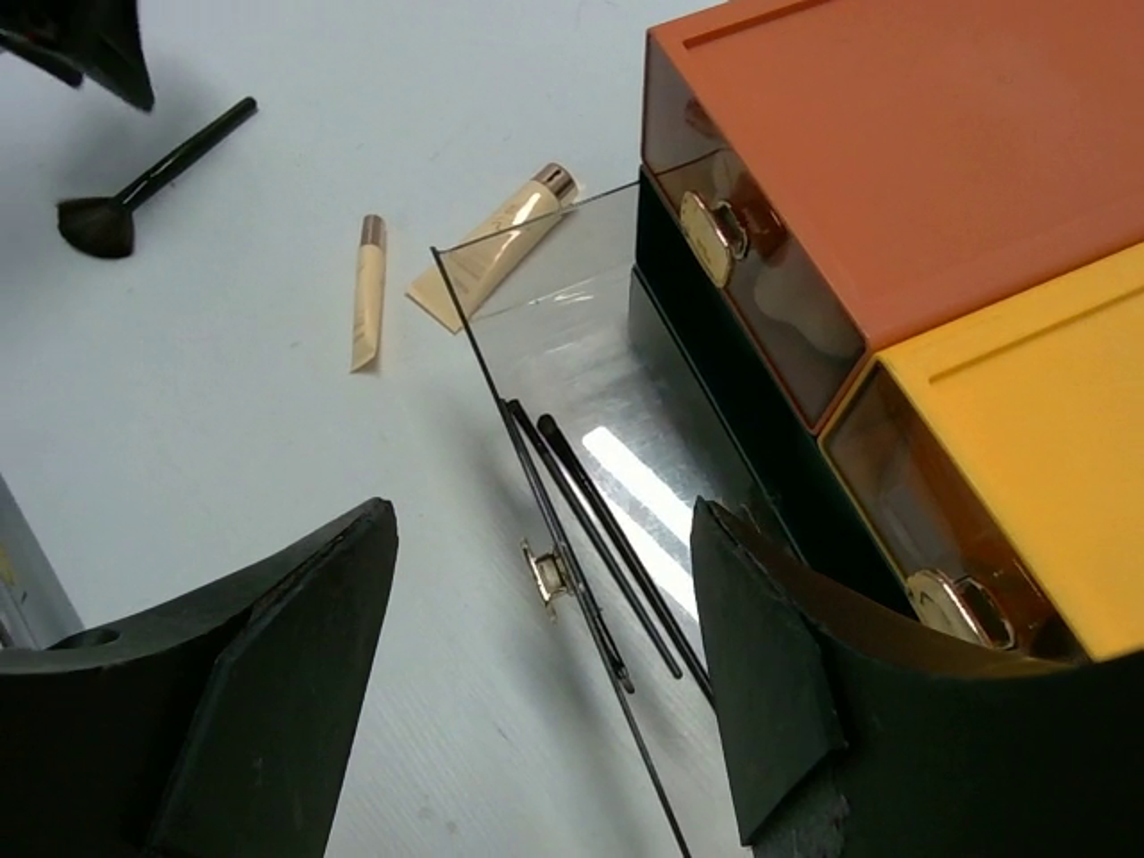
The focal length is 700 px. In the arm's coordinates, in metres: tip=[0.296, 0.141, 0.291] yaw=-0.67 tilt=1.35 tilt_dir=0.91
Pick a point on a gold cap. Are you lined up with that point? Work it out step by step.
Gold cap: at (555, 177)
Where the gripper would land if lowered vertically: (568, 688)
Offset right in the image ~ -0.015 m
Offset up in the image ~ 0.352 m
Image right, in the arm's axes = (cos(yaw), sin(yaw)) = (cos(-0.67), sin(-0.67)) = (0.784, -0.621)
Image up, in the arm's axes = (-sin(yaw), cos(yaw)) = (0.621, 0.784)
Move = offset right * image right + offset up * image up = -0.015 * (0.784, -0.621) + 0.352 * (0.621, 0.784) = (0.207, 0.285) m
Goal = tip + move = (0.296, 0.141) + (0.207, 0.285) = (0.503, 0.426) m
Distance to move = sqrt(0.207**2 + 0.285**2) = 0.352 m
Lined up (within 0.02 m)? 0.352 >= 0.02, so no
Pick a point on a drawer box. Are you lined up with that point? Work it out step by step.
Drawer box: at (876, 168)
Where the gripper would land if lowered vertically: (568, 688)
Offset right in the image ~ 0.112 m
Offset up in the image ~ 0.146 m
Image right, in the arm's axes = (cos(yaw), sin(yaw)) = (cos(-0.67), sin(-0.67)) = (0.784, -0.621)
Image up, in the arm's axes = (-sin(yaw), cos(yaw)) = (0.621, 0.784)
Move = offset right * image right + offset up * image up = 0.112 * (0.784, -0.621) + 0.146 * (0.621, 0.784) = (0.178, 0.045) m
Goal = tip + move = (0.296, 0.141) + (0.178, 0.045) = (0.474, 0.186) m
Distance to move = sqrt(0.178**2 + 0.045**2) = 0.184 m
Lined up (within 0.02 m)? 0.184 >= 0.02, so no
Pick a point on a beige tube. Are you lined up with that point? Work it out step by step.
Beige tube: at (370, 251)
Where the gripper would land if lowered vertically: (568, 688)
Offset right in the image ~ -0.149 m
Offset up in the image ~ 0.299 m
Image right, in the arm's axes = (cos(yaw), sin(yaw)) = (cos(-0.67), sin(-0.67)) = (0.784, -0.621)
Image up, in the arm's axes = (-sin(yaw), cos(yaw)) = (0.621, 0.784)
Move = offset right * image right + offset up * image up = -0.149 * (0.784, -0.621) + 0.299 * (0.621, 0.784) = (0.069, 0.327) m
Goal = tip + move = (0.296, 0.141) + (0.069, 0.327) = (0.365, 0.468) m
Distance to move = sqrt(0.069**2 + 0.327**2) = 0.334 m
Lined up (within 0.02 m)? 0.334 >= 0.02, so no
